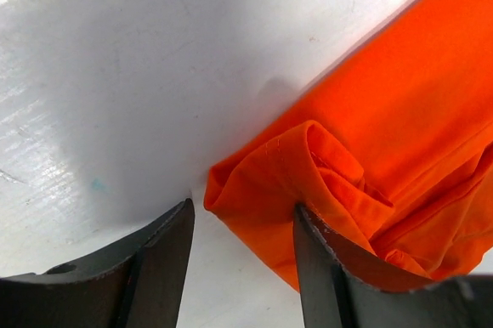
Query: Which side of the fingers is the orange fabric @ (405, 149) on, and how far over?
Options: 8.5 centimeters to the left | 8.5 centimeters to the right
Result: 8.5 centimeters to the right
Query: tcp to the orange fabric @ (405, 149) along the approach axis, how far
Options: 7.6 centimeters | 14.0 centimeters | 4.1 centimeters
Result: 4.1 centimeters
